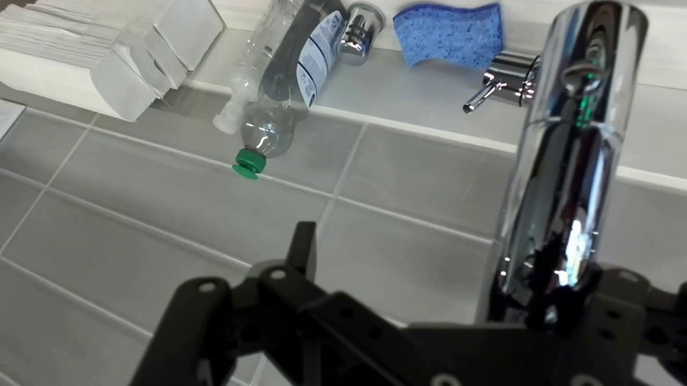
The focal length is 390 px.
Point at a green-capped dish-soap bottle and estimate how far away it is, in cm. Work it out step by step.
Location: (286, 75)
Edges: (263, 73), (314, 99)
Size in pixels = √((314 - 263)² + (99 - 73)²) = 57 px
Real size ≈ 6.1 cm
Depth = focal length · real size / size in pixels = 390 · 6.1 / 57 = 41.7 cm
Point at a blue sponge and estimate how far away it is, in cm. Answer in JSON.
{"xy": [448, 35], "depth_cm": 41.8}
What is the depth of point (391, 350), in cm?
7.8
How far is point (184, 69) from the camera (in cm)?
54.0
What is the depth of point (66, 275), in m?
0.477
